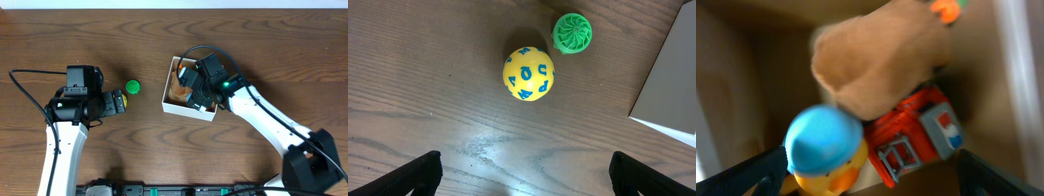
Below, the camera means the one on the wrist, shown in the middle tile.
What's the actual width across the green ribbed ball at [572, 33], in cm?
5.2
